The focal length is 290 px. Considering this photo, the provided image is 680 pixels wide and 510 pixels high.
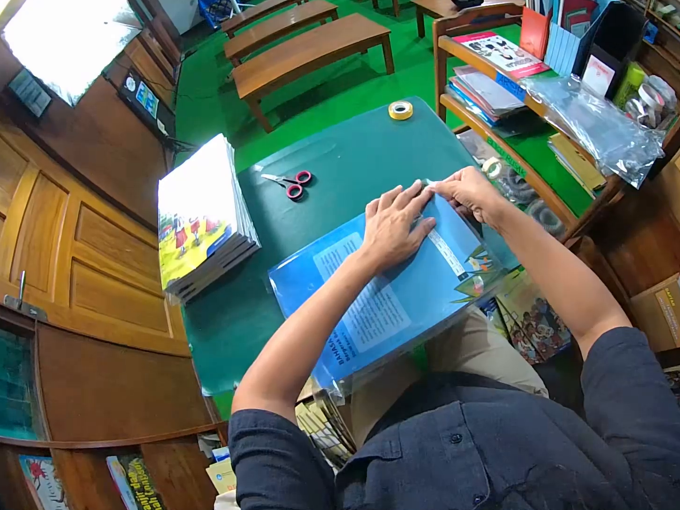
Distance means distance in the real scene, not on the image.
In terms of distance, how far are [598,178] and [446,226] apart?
2.323 ft

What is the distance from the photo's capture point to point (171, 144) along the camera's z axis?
5.055 feet

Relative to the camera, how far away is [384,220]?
39.5 cm

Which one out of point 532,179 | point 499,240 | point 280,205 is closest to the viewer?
point 499,240

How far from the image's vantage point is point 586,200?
0.723m

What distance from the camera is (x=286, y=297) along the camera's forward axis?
0.423 m

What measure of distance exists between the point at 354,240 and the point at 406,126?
0.265 meters

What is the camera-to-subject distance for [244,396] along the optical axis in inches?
10.75

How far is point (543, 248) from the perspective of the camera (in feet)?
0.925

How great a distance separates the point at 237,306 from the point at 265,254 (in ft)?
0.334

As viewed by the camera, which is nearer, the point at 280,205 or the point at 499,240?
the point at 499,240

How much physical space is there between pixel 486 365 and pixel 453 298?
21.6 cm

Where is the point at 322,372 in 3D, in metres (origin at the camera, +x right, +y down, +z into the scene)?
(-0.028, 0.163, 0.379)

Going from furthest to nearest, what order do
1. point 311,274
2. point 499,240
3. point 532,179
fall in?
point 532,179
point 311,274
point 499,240

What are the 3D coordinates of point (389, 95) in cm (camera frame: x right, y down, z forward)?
(24.9, -86.8, 138.7)

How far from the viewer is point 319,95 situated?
1.669 metres

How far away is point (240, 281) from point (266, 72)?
143.7cm

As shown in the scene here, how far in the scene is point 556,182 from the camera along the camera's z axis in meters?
0.741

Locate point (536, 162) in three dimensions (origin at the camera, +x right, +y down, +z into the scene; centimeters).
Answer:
(63.9, -30.9, 75.7)

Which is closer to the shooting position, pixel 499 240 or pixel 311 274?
pixel 499 240

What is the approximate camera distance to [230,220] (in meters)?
0.464

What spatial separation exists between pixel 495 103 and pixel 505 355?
2.539 feet
